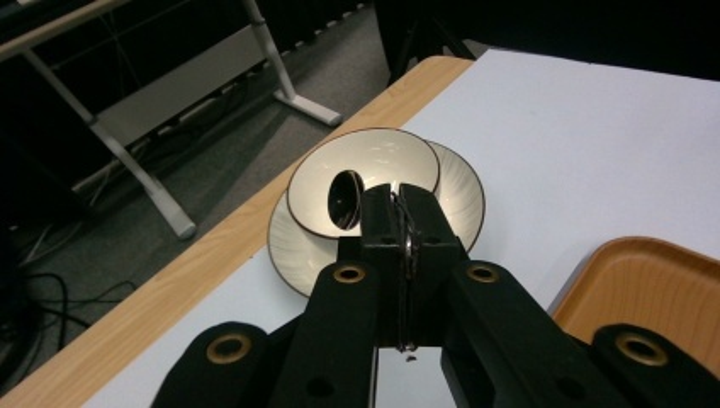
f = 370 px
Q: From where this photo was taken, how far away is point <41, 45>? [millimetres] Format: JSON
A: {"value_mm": 1277}
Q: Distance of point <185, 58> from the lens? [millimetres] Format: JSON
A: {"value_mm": 1602}
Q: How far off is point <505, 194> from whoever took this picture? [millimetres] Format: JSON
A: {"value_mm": 315}
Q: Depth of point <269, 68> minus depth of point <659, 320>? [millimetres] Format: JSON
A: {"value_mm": 1855}
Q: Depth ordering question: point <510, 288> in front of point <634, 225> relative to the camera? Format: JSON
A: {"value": true}
